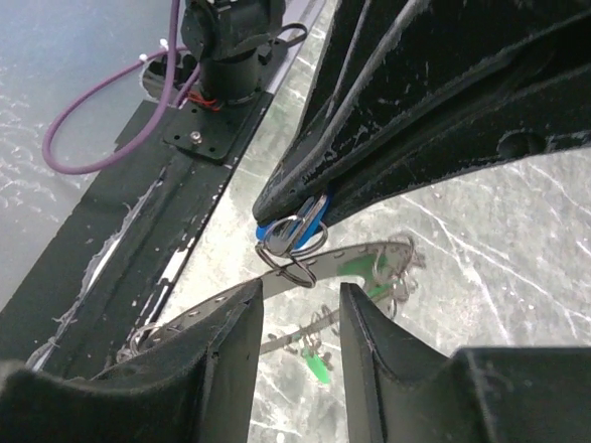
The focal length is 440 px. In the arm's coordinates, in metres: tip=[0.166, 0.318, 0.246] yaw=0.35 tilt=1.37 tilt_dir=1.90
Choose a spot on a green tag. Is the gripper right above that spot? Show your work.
Green tag: pixel (314, 361)
Where the gripper would land: (301, 294)
Gap right in the image ≈ 0.030 m
Gap up in the image ≈ 0.030 m (as if seen from straight overhead; perspective puts the point's pixel below the landing spot)
Image right, in the arm's axes = (cos(yaw), sin(yaw)) = (cos(0.35), sin(0.35)) = (0.939, 0.343)
Image up, in the arm's axes = (-sin(yaw), cos(yaw)) = (-0.343, 0.939)
Move = gap right × image right + gap up × image up = 0.030 × (0.939, 0.343) + 0.030 × (-0.343, 0.939) = (0.018, 0.038) m
New position = tip + move = (0.166, 0.318) + (0.018, 0.038) = (0.184, 0.356) m
Distance to move = √(0.018² + 0.038²) = 0.042 m
Lined up (within 0.02 m)? 0.042 ≥ 0.02, so no
